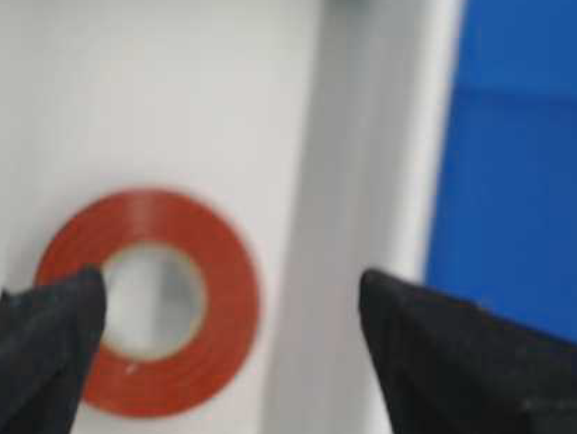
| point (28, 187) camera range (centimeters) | 30.8 |
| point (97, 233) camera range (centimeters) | 28.8 |
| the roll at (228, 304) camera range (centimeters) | 28.7 |
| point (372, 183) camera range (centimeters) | 28.7 |
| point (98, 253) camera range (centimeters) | 28.7 |
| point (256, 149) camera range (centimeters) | 31.4 |
